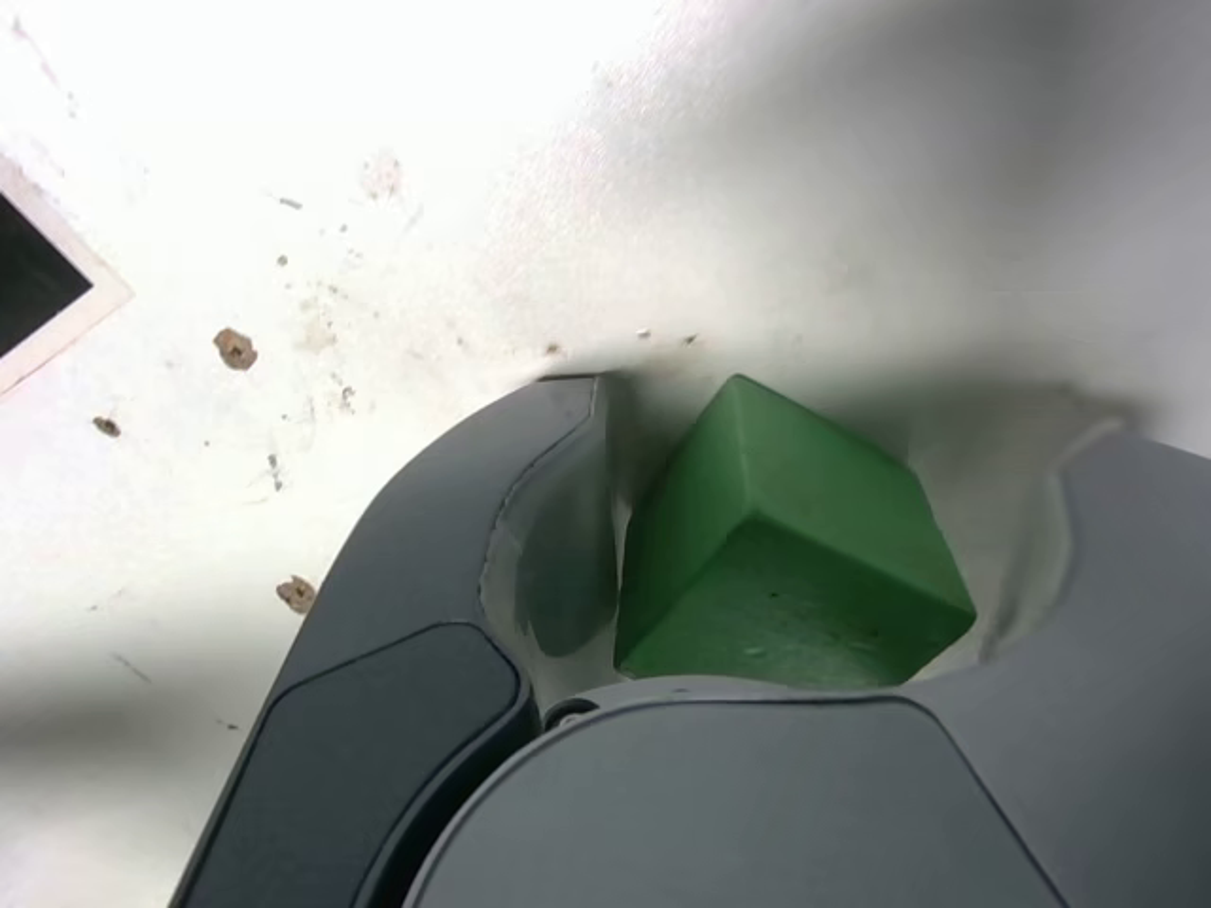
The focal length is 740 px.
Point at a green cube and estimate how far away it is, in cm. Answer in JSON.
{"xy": [788, 557], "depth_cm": 10.4}
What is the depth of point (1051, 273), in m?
0.117
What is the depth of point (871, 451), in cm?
13.5
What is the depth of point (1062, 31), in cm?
9.9
